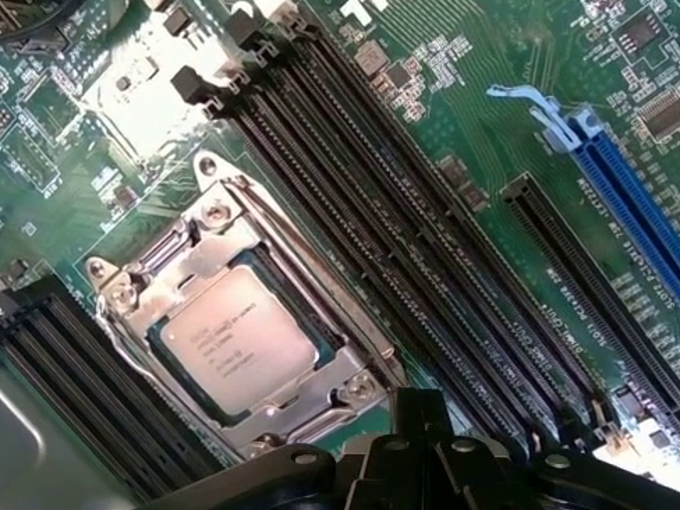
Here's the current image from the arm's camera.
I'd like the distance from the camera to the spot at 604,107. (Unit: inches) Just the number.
5
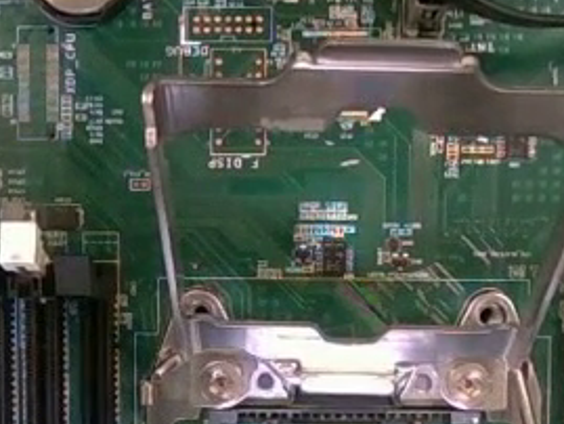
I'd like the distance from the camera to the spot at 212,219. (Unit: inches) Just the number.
6
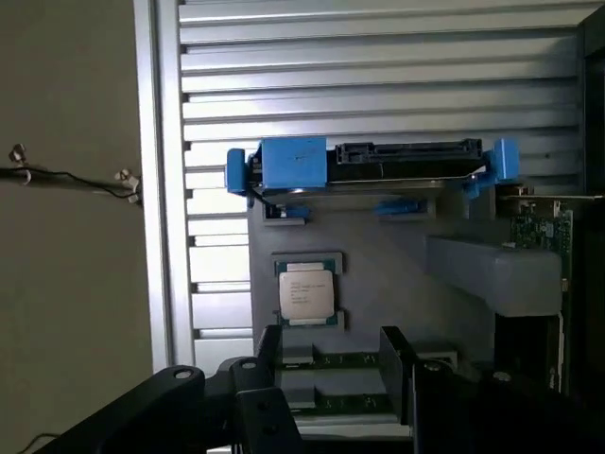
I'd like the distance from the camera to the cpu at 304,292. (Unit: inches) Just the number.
11
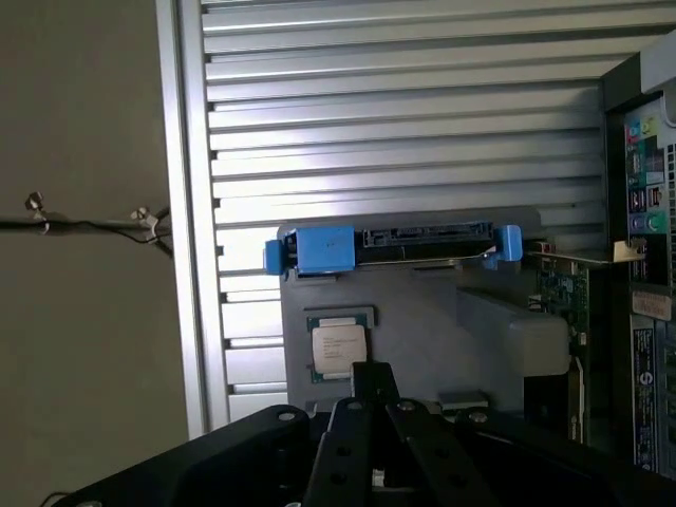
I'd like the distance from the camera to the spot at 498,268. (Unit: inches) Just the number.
13
